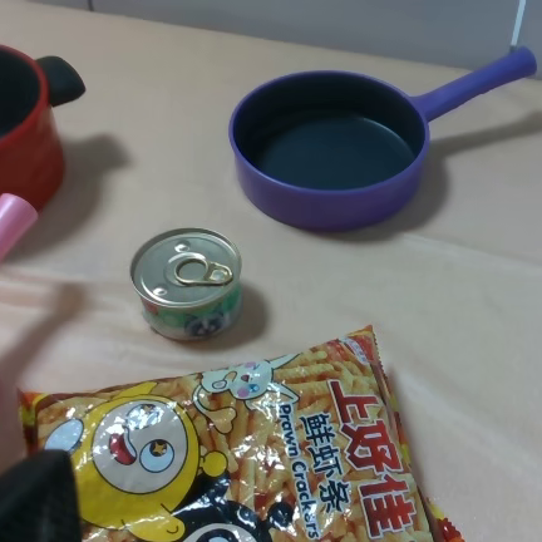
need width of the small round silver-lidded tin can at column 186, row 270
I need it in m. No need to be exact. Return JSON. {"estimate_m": 0.06}
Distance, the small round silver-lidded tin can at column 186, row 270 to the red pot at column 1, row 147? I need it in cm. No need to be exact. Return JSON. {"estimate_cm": 14}
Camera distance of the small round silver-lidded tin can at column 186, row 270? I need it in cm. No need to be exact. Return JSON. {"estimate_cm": 45}
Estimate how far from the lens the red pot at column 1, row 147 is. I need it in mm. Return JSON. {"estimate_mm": 474}
